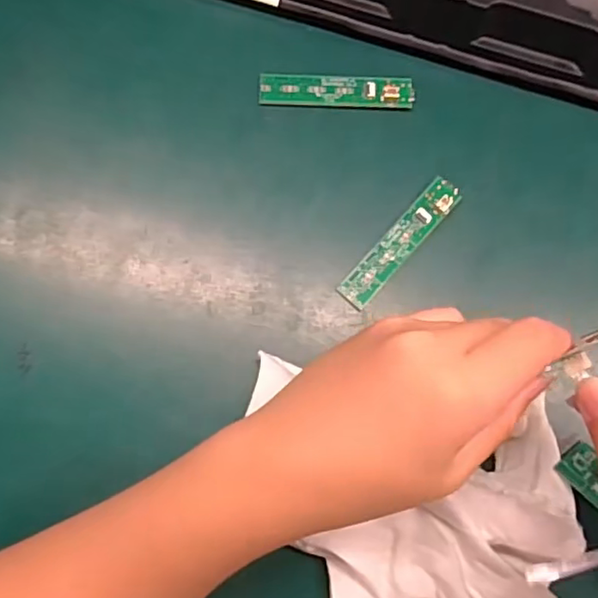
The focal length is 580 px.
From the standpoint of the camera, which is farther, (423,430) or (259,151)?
(259,151)

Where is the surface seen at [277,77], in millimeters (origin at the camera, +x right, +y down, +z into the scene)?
(-12, -121, 319)

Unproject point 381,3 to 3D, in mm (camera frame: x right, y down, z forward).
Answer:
(44, -158, 313)

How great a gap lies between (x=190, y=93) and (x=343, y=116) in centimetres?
8.4

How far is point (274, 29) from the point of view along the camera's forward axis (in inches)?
12.76

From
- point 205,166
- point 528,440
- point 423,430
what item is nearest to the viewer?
point 423,430

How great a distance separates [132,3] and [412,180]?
7.13 inches

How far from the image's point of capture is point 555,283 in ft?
1.012

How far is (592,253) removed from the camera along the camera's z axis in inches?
12.42

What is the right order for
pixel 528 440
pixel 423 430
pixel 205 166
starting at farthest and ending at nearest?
pixel 205 166, pixel 528 440, pixel 423 430

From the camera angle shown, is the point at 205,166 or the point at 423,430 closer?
the point at 423,430

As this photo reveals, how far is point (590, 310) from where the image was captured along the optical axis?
12.15 inches

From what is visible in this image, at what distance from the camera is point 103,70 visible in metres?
0.314

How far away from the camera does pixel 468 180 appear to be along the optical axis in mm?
314

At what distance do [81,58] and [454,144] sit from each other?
0.679ft

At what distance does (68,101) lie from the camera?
311 mm

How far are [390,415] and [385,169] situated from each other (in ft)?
0.554

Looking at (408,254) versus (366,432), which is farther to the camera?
(408,254)

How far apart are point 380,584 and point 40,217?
0.793ft

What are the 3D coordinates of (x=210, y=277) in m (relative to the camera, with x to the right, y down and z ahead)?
(-0.045, -0.011, 0.299)

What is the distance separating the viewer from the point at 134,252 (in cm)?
29.8

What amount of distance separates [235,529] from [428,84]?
251 mm

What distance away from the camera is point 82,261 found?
0.966 feet
